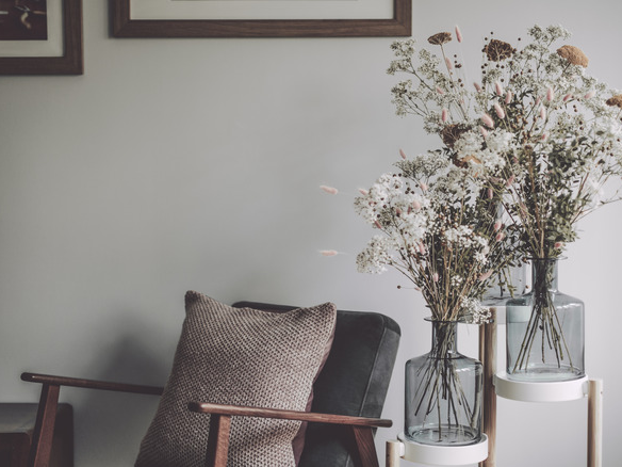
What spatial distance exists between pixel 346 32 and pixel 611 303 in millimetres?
1256

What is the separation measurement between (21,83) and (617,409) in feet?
7.47

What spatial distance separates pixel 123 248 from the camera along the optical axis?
7.59ft

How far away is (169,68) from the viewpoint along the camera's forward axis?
2273mm

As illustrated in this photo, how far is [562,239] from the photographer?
5.07 ft

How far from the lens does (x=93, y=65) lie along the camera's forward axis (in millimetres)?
2298

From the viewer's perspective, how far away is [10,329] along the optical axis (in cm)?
234

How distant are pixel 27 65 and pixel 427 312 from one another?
1.56m

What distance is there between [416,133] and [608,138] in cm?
81

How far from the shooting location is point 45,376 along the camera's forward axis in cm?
185

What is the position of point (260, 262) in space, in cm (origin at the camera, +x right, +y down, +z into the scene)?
(-17, 10, 228)

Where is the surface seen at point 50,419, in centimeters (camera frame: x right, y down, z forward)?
(-70, 50, 187)

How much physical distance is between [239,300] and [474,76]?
3.53ft

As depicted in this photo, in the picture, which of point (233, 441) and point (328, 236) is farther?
point (328, 236)

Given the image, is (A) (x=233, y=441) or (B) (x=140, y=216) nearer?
(A) (x=233, y=441)

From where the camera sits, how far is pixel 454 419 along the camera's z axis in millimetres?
1585

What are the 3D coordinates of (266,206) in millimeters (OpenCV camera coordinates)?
(-147, -91, 2265)

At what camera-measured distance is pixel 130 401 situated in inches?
91.0

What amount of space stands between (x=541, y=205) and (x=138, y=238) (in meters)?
1.35

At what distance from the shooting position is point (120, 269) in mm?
2314
